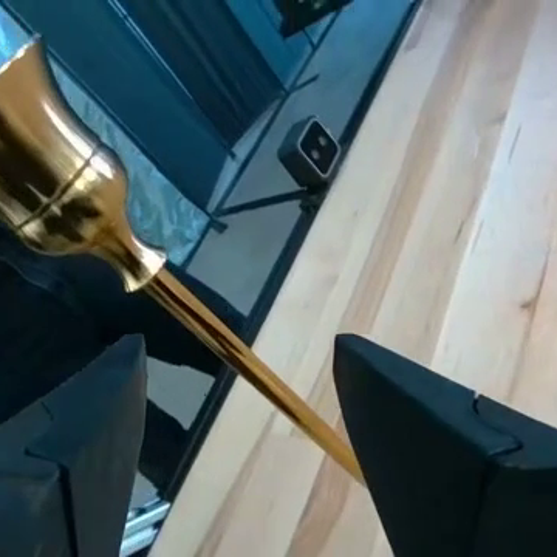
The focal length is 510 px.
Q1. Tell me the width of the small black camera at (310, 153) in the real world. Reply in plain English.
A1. Just about 5.6 cm.

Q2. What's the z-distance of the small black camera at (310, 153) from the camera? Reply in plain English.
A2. 44.5 cm or so.

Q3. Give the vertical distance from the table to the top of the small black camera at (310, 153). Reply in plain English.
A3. It reaches 5.4 cm.

